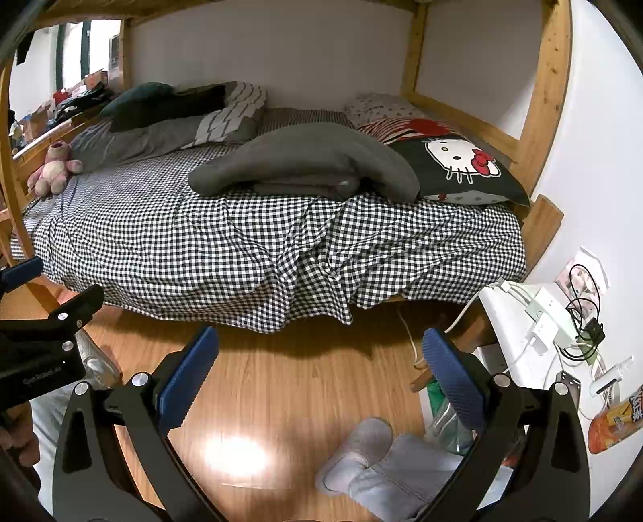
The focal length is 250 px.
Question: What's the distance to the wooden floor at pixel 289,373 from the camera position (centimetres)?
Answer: Somewhere near 77.0 cm.

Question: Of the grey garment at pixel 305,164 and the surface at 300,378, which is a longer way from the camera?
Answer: Farther: the surface at 300,378

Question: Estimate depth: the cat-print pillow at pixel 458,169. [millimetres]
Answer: I'd estimate 565 mm.

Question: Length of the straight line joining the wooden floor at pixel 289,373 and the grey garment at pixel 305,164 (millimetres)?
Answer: roughly 653 mm

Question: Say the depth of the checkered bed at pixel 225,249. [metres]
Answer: About 0.524 m.

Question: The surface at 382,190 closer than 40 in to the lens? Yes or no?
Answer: Yes.

